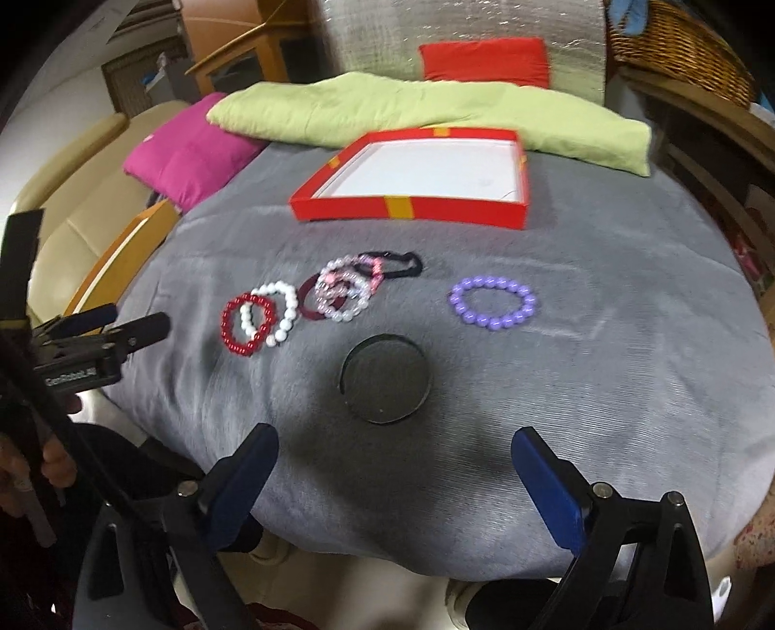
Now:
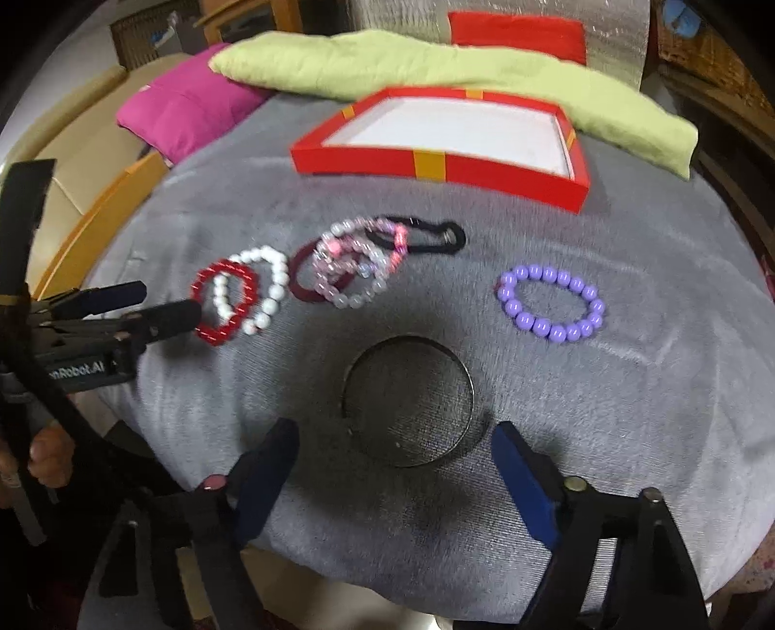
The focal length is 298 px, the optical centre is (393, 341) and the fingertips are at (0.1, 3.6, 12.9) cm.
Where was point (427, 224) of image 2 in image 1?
[398, 256]
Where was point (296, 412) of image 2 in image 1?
[308, 397]
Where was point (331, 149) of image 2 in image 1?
[322, 200]
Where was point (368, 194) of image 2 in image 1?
[353, 235]
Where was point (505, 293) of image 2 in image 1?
[454, 299]
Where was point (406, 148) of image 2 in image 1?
[380, 196]
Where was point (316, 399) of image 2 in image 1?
[322, 386]
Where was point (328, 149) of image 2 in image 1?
[320, 200]
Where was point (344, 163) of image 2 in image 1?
[333, 210]
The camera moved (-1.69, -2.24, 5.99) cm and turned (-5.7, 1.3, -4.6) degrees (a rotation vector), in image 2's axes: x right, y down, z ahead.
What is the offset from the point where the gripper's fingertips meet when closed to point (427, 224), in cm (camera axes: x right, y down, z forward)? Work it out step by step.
Same point in image 1: (398, 256)
Lens distortion: too large to triangulate
Estimated depth ≈ 18.0 cm
Right of the camera ≈ 2.2 cm
Down from the camera ≈ -7.5 cm
From the fingertips = (right, down, depth) − fingertips = (2.2, -7.5, 18.0) − (0.1, 3.6, 12.9) = (2.1, -11.1, 5.1) cm
Between the fingers? no
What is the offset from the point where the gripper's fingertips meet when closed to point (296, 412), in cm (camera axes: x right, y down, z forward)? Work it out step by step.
Same point in image 1: (308, 397)
Lens distortion: small
Corrected for the turn = (308, 397) rotated by (5.7, -1.3, 4.6) degrees = (299, 360)
Shift in y = 360 − 412 = -52 px
Pixels from centre = 360 − 341 = 19 px
Depth = (focal length × move down − pixels from centre × move ahead) / shift = (298 × (-2.24) − 19 × 5.99) / (-52) = (-667.52 − 113.81) / (-52) = -781.33 / (-52) = 15.0 cm
Right of the camera ≈ -5.2 cm
Down from the camera ≈ 3.8 cm
From the fingertips = (right, down, depth) − fingertips = (-5.2, 3.8, 15.0) − (0.1, 3.6, 12.9) = (-5.3, 0.2, 2.1) cm
Between the fingers? no
